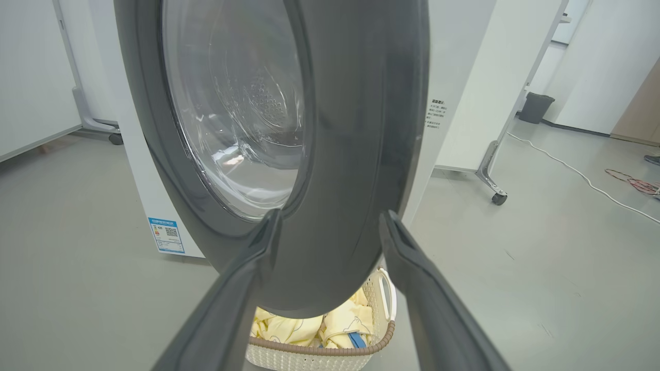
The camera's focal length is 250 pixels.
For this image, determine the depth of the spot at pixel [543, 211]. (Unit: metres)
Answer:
1.116 m
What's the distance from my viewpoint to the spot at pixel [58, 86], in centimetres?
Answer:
95.8 cm
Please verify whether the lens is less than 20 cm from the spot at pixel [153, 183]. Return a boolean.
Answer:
false
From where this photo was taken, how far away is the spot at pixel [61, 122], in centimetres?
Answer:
99.8 cm
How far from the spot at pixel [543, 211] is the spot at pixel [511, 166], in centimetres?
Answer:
50.8 cm
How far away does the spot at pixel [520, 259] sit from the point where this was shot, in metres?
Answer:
0.827 m
